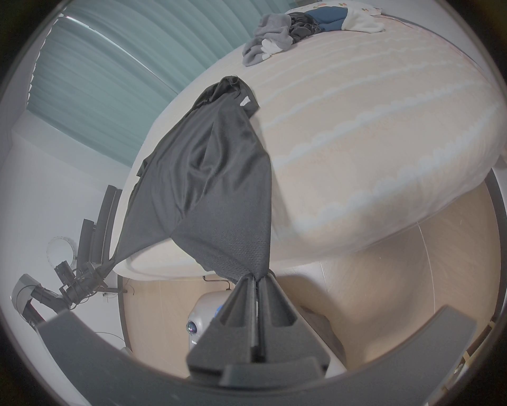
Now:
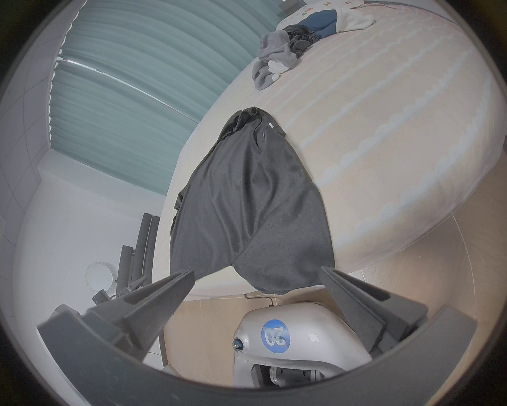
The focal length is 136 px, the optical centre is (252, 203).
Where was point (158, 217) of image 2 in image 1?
[120, 190]
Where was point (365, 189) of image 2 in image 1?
[334, 172]
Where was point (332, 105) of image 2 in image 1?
[316, 87]
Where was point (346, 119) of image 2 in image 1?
[327, 101]
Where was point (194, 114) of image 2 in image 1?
[177, 83]
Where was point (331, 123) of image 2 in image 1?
[311, 103]
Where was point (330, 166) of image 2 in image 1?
[300, 143]
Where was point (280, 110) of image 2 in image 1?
[261, 86]
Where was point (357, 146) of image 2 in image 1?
[333, 127]
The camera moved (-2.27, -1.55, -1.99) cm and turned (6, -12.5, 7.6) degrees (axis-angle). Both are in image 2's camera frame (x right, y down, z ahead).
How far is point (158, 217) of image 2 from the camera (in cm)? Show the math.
Match in image 1: (120, 190)
Lens distortion: too large to triangulate
Estimated depth: about 215.7 cm
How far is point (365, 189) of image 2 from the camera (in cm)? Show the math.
Match in image 1: (334, 172)
Lens distortion: too large to triangulate
Estimated depth: about 12.1 cm
